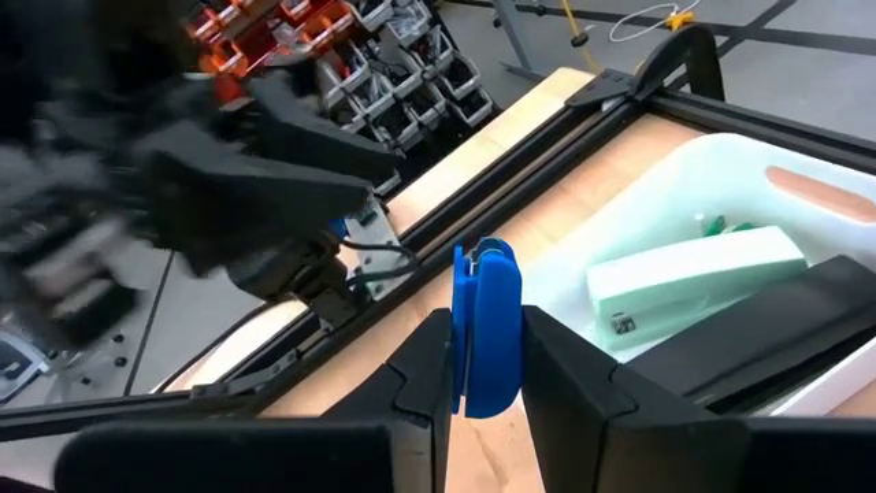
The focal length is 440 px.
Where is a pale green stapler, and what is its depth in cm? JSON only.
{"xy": [693, 274], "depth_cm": 24.5}
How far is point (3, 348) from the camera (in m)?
2.538
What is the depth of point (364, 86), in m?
1.886
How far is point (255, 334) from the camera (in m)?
0.539
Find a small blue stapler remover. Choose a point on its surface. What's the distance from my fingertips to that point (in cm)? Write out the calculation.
Where the fingertips would meet: pixel (482, 323), depth ≈ 10.9 cm
Small blue stapler remover: pixel (486, 329), depth ≈ 9.1 cm
Ahead = object depth - fingertip depth = 9.1 - 10.9 = -1.8 cm
Right of the fingertips ≈ -0.1 cm
Down from the fingertips ≈ -0.2 cm
Straight-line distance = √(ahead² + right² + down²) = √((-1.8)² + (-0.1)² + (-0.2)²) = 1.8 cm
